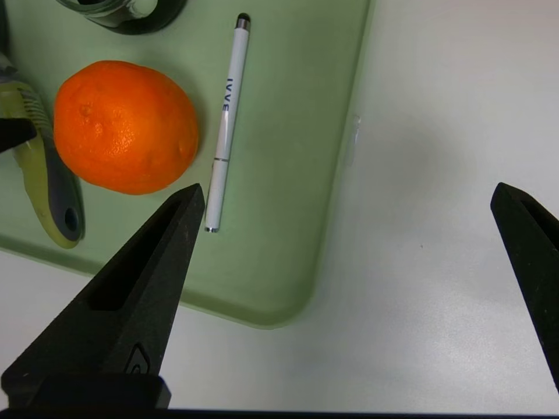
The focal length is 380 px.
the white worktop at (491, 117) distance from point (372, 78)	7.2cm
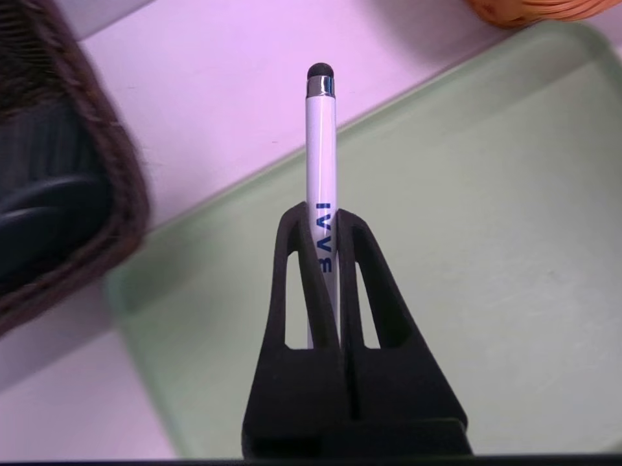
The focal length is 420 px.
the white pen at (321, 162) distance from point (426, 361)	5.7cm
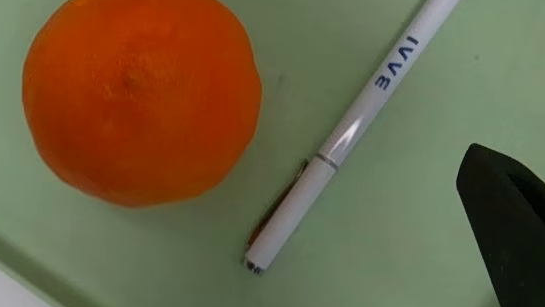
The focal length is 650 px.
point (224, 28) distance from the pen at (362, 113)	7.7cm
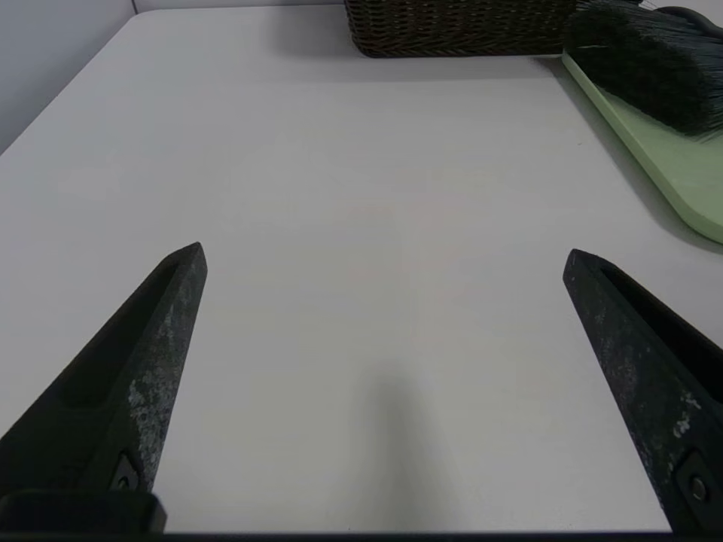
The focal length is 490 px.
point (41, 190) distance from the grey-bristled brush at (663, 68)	41.6cm
